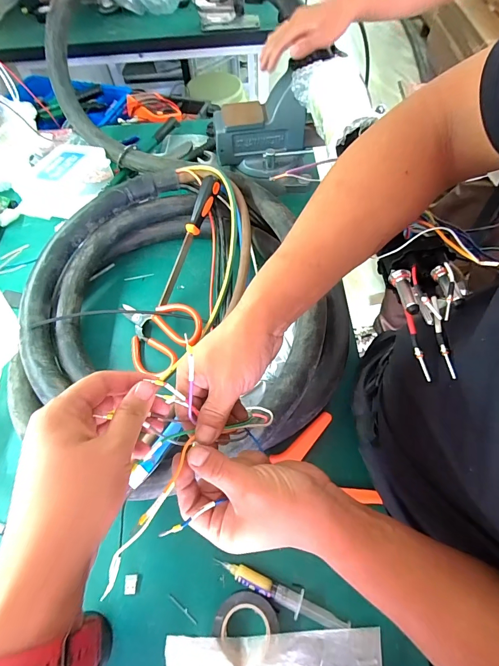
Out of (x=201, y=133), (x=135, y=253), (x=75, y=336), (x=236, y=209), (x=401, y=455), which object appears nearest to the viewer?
(x=401, y=455)

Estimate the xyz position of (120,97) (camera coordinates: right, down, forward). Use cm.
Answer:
(-44.0, -80.1, 114.2)

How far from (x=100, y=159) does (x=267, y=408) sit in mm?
685

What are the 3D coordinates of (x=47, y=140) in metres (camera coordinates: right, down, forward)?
(-0.486, -0.463, 0.808)

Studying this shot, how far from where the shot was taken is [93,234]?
1.901 feet

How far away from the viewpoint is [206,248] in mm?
659

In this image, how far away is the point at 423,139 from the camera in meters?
0.245

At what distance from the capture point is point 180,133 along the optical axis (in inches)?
33.44

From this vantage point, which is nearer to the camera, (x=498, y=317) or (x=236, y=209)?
(x=498, y=317)

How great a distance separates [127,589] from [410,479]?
0.347 metres

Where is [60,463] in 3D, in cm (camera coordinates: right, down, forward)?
(-11.4, 7.8, 20.2)

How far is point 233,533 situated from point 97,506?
0.346ft

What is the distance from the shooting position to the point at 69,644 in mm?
156

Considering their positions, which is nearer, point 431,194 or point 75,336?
point 431,194

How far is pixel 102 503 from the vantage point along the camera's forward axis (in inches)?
7.76

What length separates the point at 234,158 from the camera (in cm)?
68.8

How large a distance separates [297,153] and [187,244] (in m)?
0.312

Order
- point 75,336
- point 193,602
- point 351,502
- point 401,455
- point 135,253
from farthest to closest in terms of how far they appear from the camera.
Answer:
point 135,253, point 75,336, point 193,602, point 401,455, point 351,502

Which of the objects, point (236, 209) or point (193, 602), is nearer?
point (193, 602)

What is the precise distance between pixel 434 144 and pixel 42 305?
540mm

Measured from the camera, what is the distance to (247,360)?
277 millimetres

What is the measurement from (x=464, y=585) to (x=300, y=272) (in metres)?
0.252

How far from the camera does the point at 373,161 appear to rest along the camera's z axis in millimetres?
254
